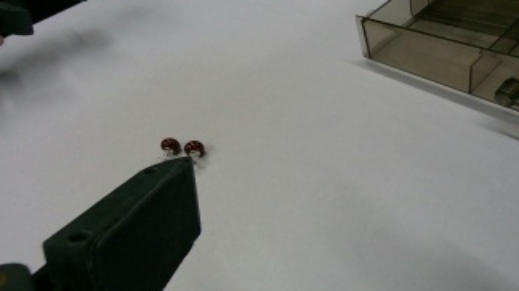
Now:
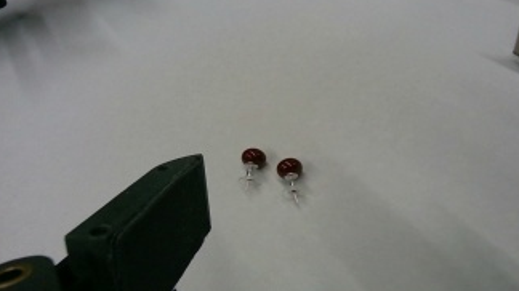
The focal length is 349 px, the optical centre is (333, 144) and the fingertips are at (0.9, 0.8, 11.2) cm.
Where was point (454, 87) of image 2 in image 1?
[321, 84]
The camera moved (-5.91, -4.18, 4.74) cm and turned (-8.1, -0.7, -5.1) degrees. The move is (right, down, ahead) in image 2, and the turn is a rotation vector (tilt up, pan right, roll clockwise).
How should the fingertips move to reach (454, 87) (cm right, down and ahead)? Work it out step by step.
In image 1: (321, 84)
Lens distortion: small
With the camera's turn undone = (321, 84) rotated by (8.1, 0.7, 5.1) degrees = (333, 31)
Disparity in x = 333 − 454 = -121 px
Pixels from centre = 333 − 333 = 0 px
Depth = (focal length × move right − pixels from centre × move ahead) / disparity = (349 × (-5.91) − 0 × 4.74) / (-121) = (-2062.59 − 0) / (-121) = -2062.59 / (-121) = 17.0 cm
Right of the camera = (x − centre x) × depth / focal length = (454 − 333) × 17.0 / 349 = 5.9 cm
Down from the camera = (y − centre y) × depth / focal length = (87 − 144) × 17.0 / 349 = -2.8 cm
From the fingertips = (right, down, depth) − fingertips = (5.9, -2.8, 17.0) − (0.9, 0.8, 11.2) = (5.0, -3.6, 5.8) cm
If I closed now, would that point be between the fingertips? no
